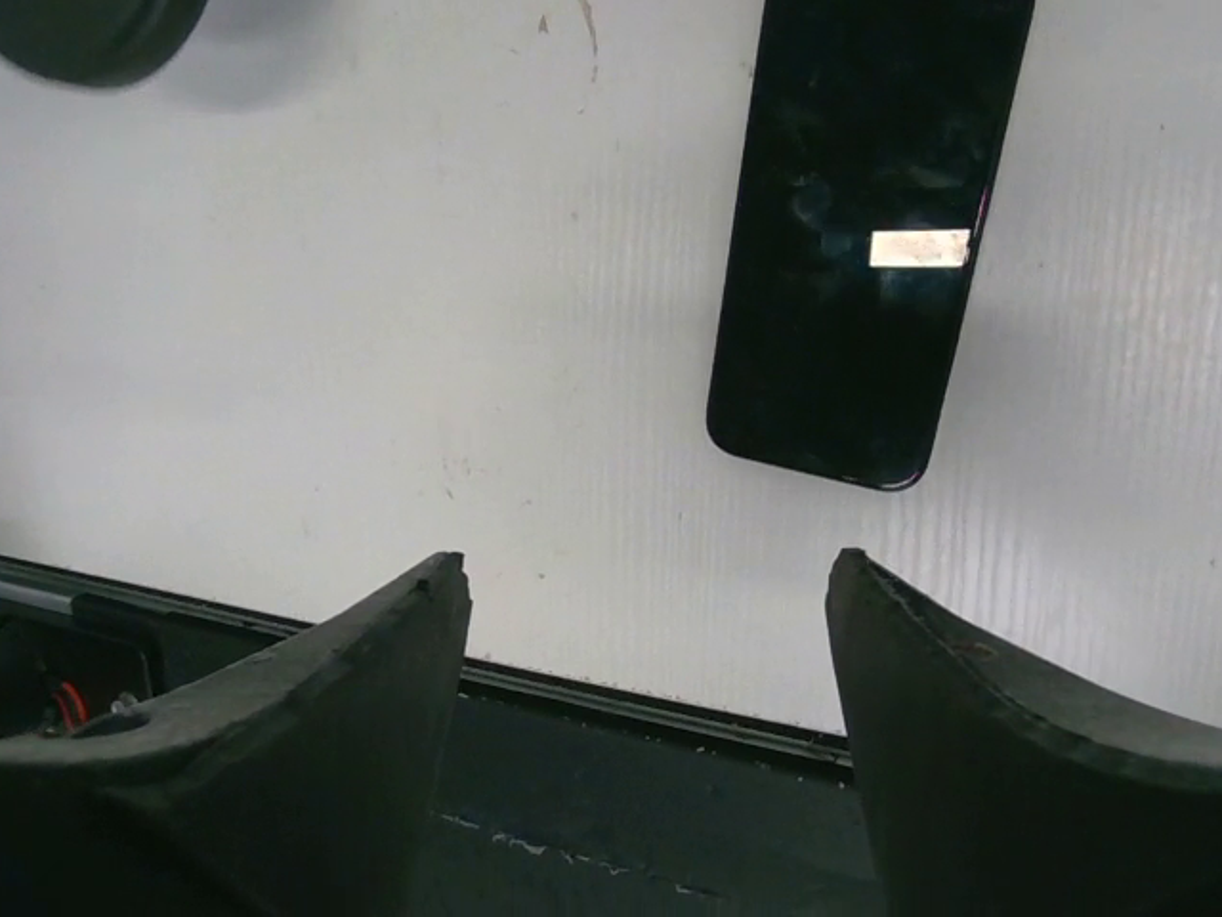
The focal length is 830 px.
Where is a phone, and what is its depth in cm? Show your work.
Pixel: (886, 75)
Edges: (738, 201), (976, 248)
Apparent size = √((976 - 738)² + (248 - 201)²) = 243 px
True size ≈ 7.0 cm
Depth = focal length · true size / apparent size = 830 · 7.0 / 243 = 23.9 cm
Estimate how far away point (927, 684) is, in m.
0.095
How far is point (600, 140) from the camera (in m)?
0.268
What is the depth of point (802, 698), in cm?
28.6
